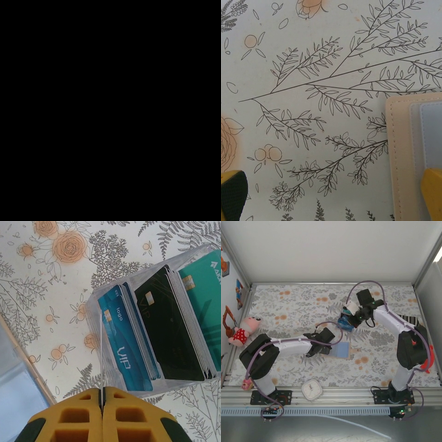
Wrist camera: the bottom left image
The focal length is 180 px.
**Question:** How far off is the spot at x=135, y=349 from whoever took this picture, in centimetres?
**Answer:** 15.6 centimetres.

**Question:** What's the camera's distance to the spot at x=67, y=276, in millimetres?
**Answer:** 213 millimetres.

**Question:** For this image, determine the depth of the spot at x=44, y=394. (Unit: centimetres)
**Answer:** 20.3 centimetres.

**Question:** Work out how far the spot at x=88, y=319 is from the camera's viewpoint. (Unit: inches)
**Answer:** 8.1 inches.

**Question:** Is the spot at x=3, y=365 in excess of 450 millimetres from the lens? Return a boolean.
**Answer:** False

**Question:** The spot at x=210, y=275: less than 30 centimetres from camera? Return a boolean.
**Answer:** True

